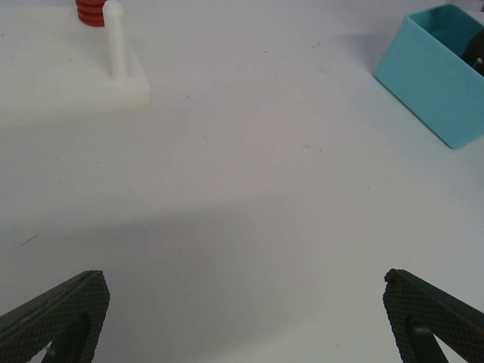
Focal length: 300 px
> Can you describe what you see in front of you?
I'm looking down at a mostly empty, pale grey surface with my two dark, ridged fingers at the bottom corners. At the upper left there is a white base with an upright peg and something red and ridged behind it. At the upper right is an open teal box with something dark inside, partly cut off by the edge of the view.
> The gripper tips — how far from the white peg block at (69, 86)?
About 212 mm.
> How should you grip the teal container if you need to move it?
Hold it gently by its outer sides and keep it level so that whatever is inside doesn't spill.
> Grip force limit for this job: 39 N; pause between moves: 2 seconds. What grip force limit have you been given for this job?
39 N
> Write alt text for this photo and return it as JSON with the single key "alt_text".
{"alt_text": "View from a gripper over a mostly bare pale surface, with a white base and upright peg at the upper left and a teal open box at the upper right."}
